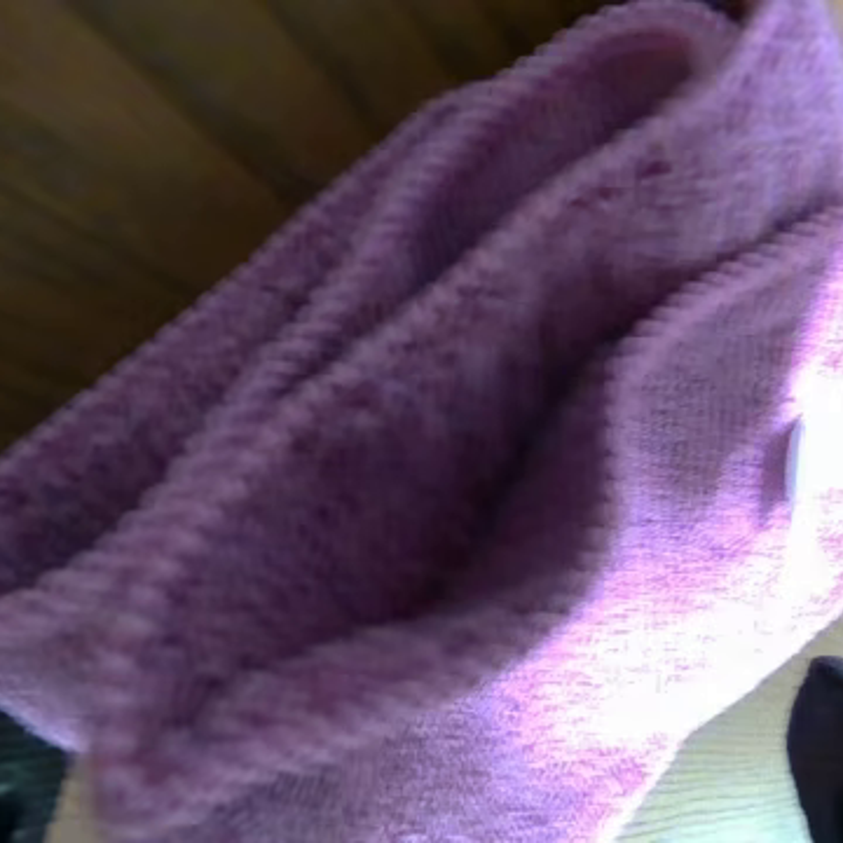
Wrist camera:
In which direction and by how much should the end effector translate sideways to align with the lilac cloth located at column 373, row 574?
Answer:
left: 0.004 m
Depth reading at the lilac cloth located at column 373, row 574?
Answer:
0.080 m
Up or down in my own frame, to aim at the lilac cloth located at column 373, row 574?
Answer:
up
